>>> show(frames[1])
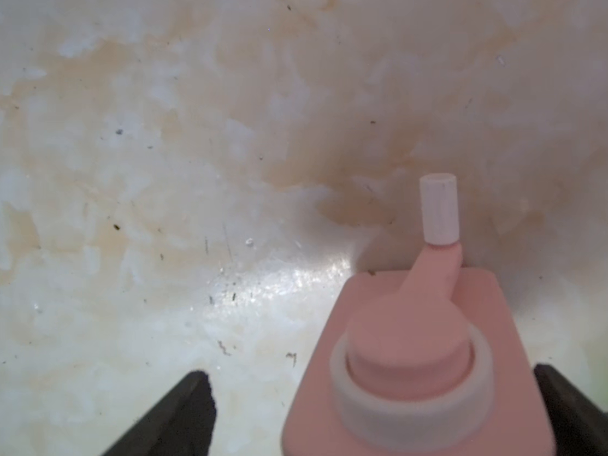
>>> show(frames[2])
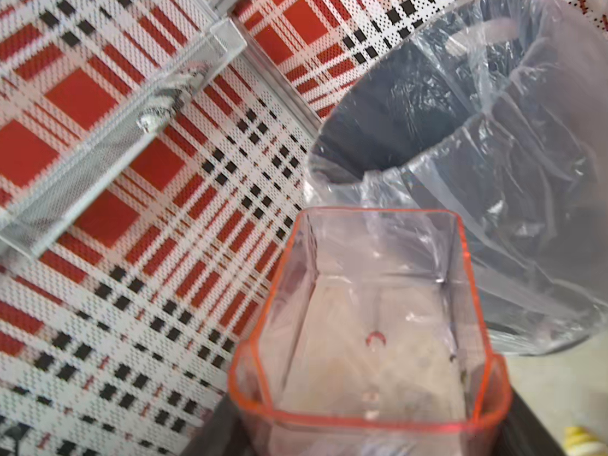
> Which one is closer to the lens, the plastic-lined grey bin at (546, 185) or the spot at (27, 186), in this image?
the plastic-lined grey bin at (546, 185)
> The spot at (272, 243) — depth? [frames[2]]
approximately 839 mm
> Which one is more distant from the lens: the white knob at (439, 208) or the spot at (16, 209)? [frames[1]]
the spot at (16, 209)
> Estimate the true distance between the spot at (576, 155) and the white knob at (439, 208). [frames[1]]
approximately 56 mm
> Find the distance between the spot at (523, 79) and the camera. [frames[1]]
approximately 112 mm
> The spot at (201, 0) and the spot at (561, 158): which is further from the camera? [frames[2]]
the spot at (201, 0)
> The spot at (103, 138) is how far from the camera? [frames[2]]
approximately 613 mm
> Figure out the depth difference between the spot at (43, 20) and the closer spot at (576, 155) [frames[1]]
approximately 29 mm
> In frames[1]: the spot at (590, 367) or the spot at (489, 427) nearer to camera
the spot at (489, 427)
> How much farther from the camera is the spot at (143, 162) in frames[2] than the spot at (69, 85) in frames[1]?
543 mm
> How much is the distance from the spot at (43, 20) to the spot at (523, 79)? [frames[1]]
approximately 173 mm
